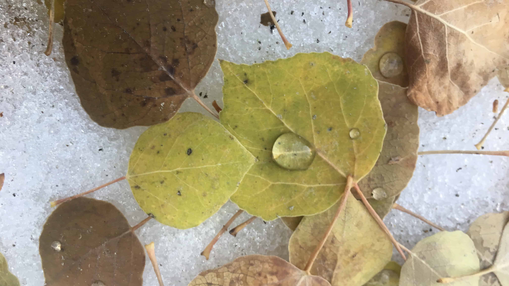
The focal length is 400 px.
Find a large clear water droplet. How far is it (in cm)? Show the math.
Location: (293, 152)
Opposite edges: (274, 145), (313, 159)
Size in pixels = √((313 − 274)² + (159 − 145)²) = 41 px
True size ≈ 1.1 cm
Depth = focal length × true size / size in pixels = 400 × 1.1 / 41 = 10.7 cm
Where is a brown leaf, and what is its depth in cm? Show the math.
Location: (394, 144)
Opposite edges: (387, 197), (402, 88)
Size in pixels = √((402 − 387)² + (197 − 88)²) = 110 px
True size ≈ 3.1 cm
Depth = focal length × true size / size in pixels = 400 × 3.1 / 110 = 11.3 cm
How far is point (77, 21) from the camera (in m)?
0.102
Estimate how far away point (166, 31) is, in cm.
10.5
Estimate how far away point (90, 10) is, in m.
0.102
